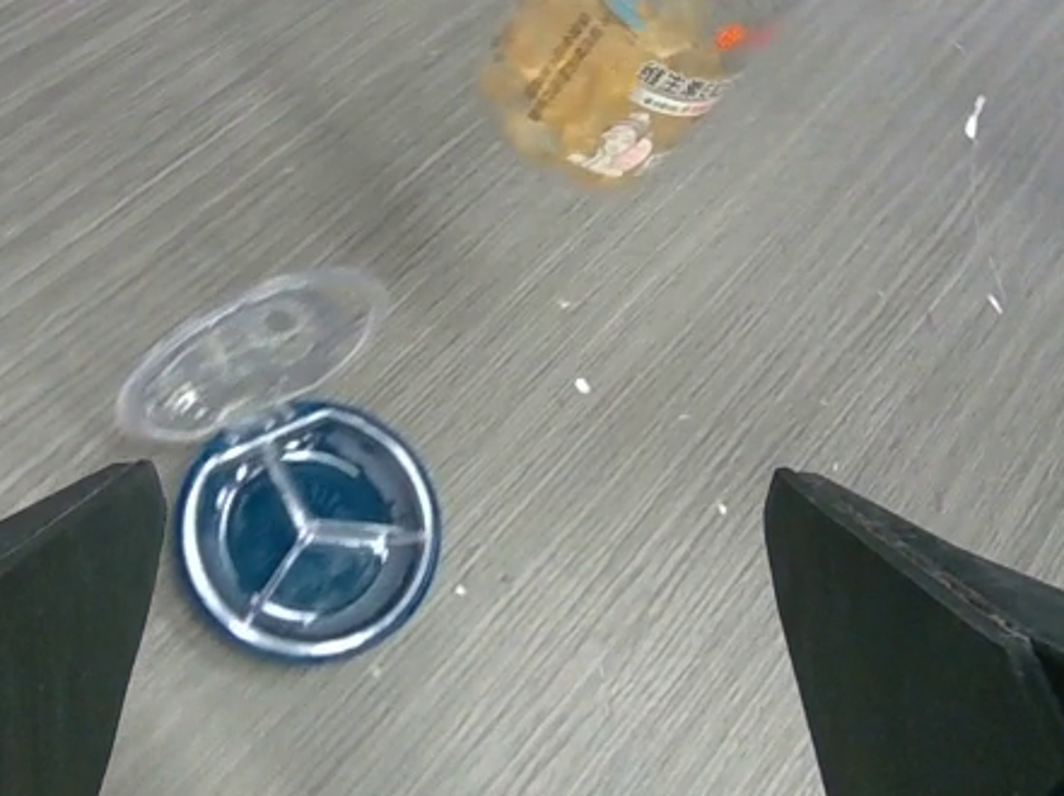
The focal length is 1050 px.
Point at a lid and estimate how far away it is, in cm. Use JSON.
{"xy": [271, 346], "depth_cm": 31.4}
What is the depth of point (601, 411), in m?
0.348
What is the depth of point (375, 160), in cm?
35.5
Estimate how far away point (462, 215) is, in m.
0.358
